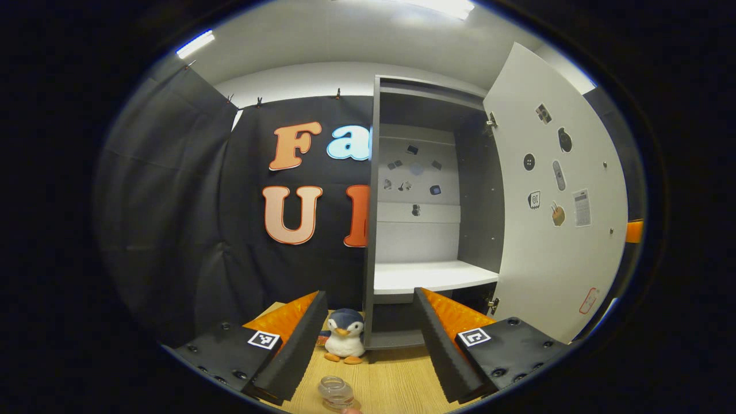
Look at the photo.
Can you tell how far point x=455, y=191 is from the camera?
0.678 m
How far away from the viewer does point x=240, y=145 sit?
0.798 m
Between point x=402, y=219 and point x=275, y=111, what's closest to the camera?
Point x=402, y=219
Order point x=288, y=148 and point x=470, y=229 by distance to the camera: which is closest?
Point x=470, y=229
